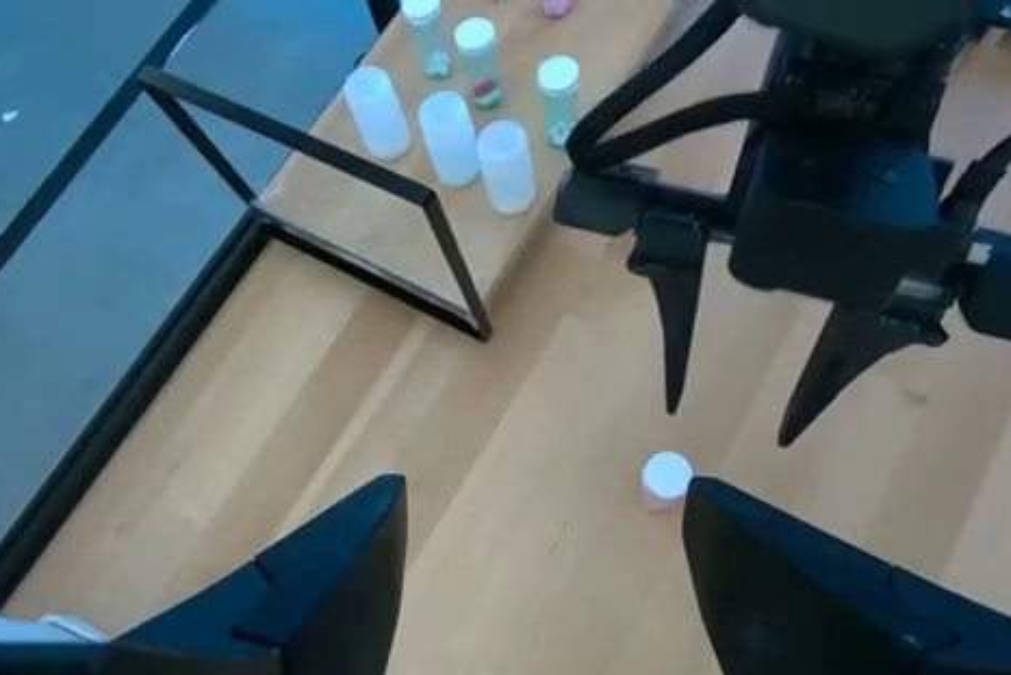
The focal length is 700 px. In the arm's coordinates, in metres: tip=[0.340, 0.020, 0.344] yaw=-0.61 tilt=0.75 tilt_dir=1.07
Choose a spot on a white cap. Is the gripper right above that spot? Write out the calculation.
White cap: pixel (558, 72)
Where the gripper would land: (560, 647)
Offset right in the picture ≈ 0.016 m
Offset up in the picture ≈ 0.335 m
Picture right, in the arm's axes = (cos(yaw), sin(yaw)) = (cos(-0.61), sin(-0.61)) = (0.820, -0.573)
Picture up, in the arm's axes = (-sin(yaw), cos(yaw)) = (0.573, 0.820)
Move = offset right × picture right + offset up × picture up = 0.016 × (0.820, -0.573) + 0.335 × (0.573, 0.820) = (0.205, 0.266) m
Goal = tip + move = (0.340, 0.020) + (0.205, 0.266) = (0.545, 0.286) m
Distance to move = √(0.205² + 0.266²) = 0.336 m
Lined up (within 0.02 m)? 0.336 ≥ 0.02, so no
